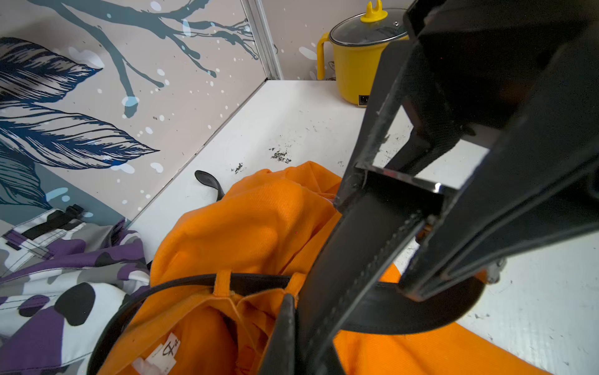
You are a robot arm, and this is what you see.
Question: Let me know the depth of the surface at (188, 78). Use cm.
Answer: 50.6 cm

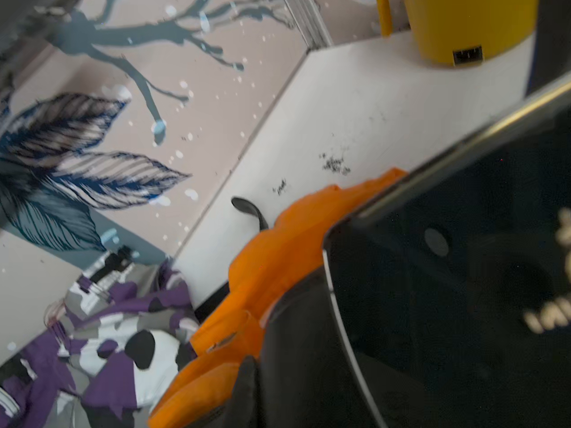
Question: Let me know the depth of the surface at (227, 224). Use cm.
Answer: 51.2 cm

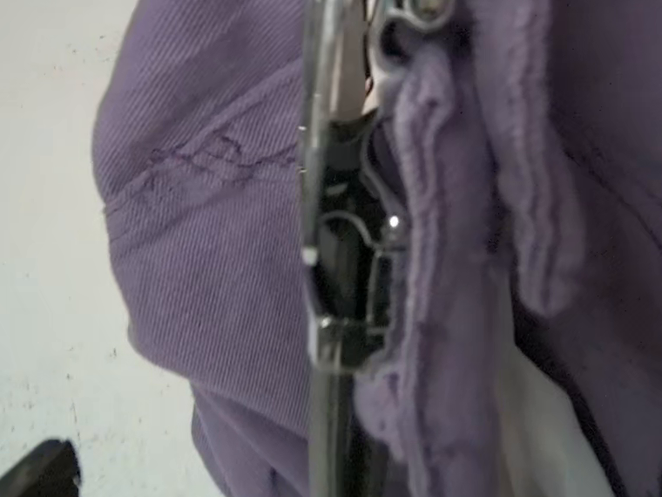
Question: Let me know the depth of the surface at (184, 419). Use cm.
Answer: 26.7 cm

